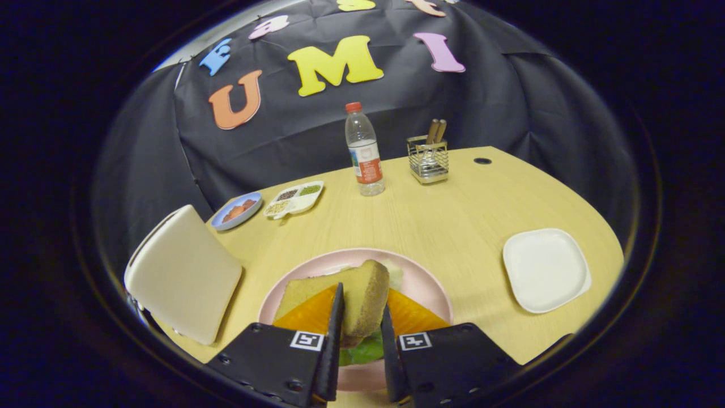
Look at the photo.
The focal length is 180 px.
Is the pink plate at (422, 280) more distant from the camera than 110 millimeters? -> Yes.
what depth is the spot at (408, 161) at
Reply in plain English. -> The estimated depth of the spot at (408, 161) from the camera is 614 millimeters.
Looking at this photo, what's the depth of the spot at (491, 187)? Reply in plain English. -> The camera depth at the spot at (491, 187) is 342 millimeters.
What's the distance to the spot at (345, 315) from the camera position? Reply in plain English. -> Seen from the camera, the spot at (345, 315) lies at a depth of 99 millimeters.
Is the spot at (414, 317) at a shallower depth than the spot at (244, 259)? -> Yes.
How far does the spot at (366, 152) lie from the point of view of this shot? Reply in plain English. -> From the lens, the spot at (366, 152) is about 354 millimeters away.
